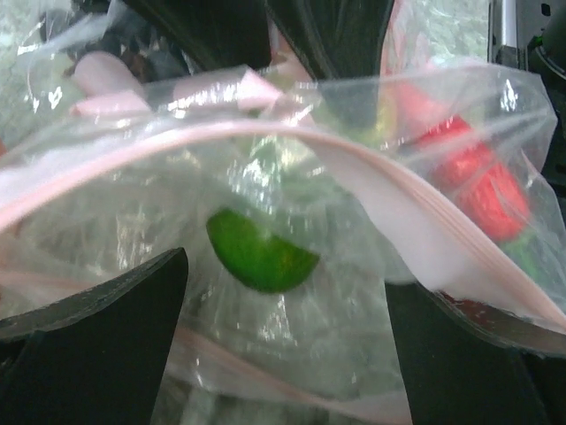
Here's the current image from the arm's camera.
Does the pink zip strip @ (x=369, y=177) lie closer than 4.8 centimeters to the tips of the claw?
Answer: No
